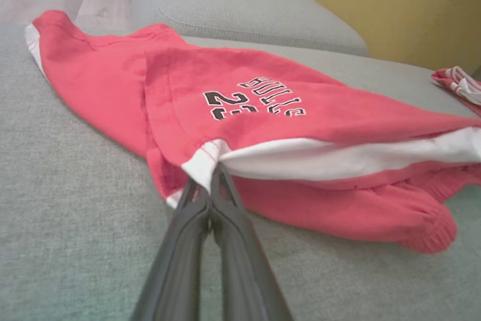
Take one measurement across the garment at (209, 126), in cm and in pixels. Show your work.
Physical size ≈ 27.9 cm
Endpoints: (50, 82), (454, 194)
Apparent size = √((454 - 50)² + (194 - 82)²) = 419 px
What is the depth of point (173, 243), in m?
0.066
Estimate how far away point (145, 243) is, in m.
0.115
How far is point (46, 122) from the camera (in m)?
0.153
